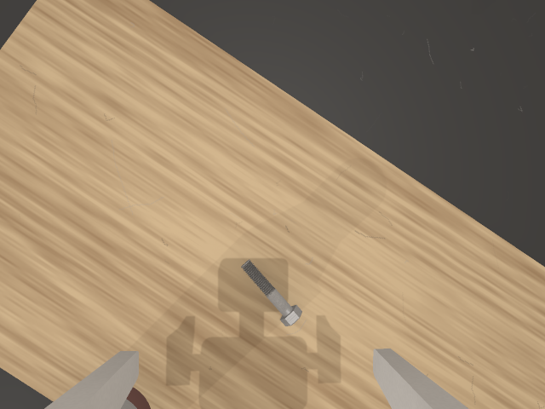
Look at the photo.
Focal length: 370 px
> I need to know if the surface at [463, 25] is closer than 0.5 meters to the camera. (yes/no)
Yes.
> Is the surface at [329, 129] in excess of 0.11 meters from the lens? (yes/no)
Yes.
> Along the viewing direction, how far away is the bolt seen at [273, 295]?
0.234 meters.
